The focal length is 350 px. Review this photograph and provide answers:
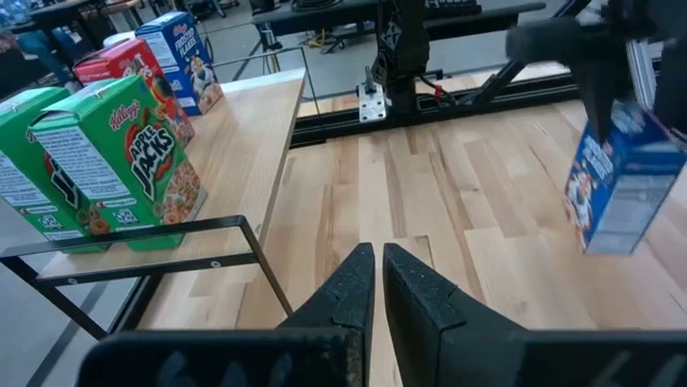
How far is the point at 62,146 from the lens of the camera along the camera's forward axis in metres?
0.22

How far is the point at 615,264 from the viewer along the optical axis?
0.36 metres

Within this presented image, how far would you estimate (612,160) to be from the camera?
27.3cm

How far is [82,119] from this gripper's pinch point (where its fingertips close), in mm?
212

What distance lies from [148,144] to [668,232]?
0.52 meters

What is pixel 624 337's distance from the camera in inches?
1.39

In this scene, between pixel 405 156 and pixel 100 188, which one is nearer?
pixel 100 188

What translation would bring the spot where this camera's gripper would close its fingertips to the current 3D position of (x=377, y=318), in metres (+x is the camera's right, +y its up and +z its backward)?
(0.022, -0.109, -0.256)

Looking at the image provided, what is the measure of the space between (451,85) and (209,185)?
1.860ft

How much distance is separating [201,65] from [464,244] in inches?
17.05

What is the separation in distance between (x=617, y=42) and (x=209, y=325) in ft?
1.51

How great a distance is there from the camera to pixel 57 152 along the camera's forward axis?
0.23 metres

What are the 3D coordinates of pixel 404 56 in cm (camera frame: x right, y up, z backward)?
(9.3, 22.7, -56.2)

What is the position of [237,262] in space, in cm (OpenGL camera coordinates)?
(-8.5, -5.2, -27.1)

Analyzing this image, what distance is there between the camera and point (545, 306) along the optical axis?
0.34 meters

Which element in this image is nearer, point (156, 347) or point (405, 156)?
point (156, 347)

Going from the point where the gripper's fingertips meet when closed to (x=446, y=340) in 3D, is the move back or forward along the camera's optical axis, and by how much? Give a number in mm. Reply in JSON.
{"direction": "back", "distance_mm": 54}

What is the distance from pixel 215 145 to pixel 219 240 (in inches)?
6.87

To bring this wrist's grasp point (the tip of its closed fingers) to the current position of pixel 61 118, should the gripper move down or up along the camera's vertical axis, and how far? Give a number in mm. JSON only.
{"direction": "up", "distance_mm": 67}

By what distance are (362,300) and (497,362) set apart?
3.2 cm

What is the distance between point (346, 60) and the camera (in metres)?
3.42

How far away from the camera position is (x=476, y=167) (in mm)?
523

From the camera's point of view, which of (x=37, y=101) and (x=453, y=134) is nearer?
(x=37, y=101)

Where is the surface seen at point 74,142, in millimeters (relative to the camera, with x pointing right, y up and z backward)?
(-173, 35, -219)

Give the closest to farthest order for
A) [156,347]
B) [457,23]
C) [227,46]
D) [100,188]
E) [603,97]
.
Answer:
[156,347] → [100,188] → [603,97] → [457,23] → [227,46]

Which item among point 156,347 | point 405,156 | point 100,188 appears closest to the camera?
point 156,347

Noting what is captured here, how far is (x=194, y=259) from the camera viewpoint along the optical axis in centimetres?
27.1
